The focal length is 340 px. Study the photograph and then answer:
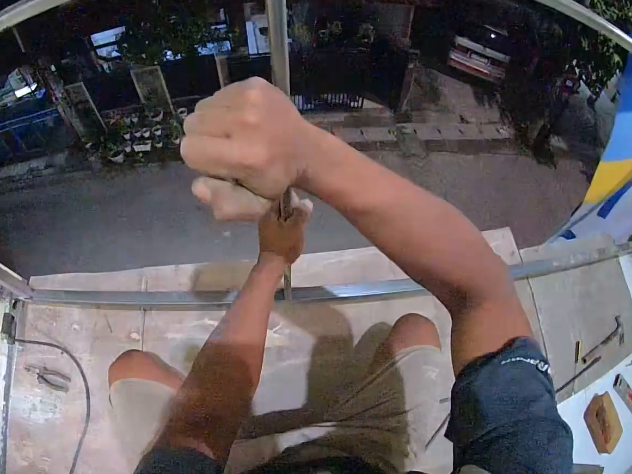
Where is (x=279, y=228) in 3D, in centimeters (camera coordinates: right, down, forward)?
(-5.1, -1.2, 46.6)

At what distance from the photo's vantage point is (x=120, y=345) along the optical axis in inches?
31.68

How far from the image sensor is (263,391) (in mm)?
762

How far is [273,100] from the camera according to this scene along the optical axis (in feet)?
0.76

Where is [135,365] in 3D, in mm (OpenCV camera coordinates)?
(-354, 268, 572)

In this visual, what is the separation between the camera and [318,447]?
47.9 cm

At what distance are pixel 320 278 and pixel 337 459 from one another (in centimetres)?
47.2

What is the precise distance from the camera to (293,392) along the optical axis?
2.539 feet

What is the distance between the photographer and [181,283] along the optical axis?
910mm

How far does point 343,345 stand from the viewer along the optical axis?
2.644ft

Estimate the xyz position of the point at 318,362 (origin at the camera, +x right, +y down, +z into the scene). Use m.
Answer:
(0.015, 0.304, 0.784)

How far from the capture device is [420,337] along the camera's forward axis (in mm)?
679

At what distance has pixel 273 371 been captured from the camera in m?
0.80
